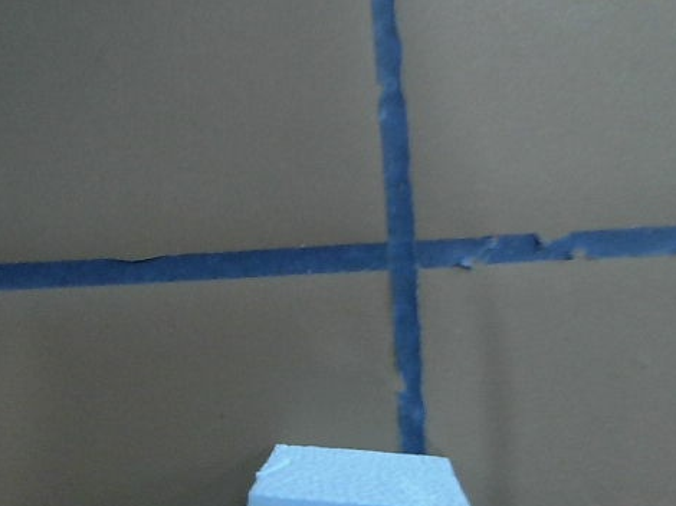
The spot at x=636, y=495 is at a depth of 21.6 centimeters.
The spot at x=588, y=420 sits 21.6 centimeters from the camera.
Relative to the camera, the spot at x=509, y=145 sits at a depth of 22.1 centimeters.
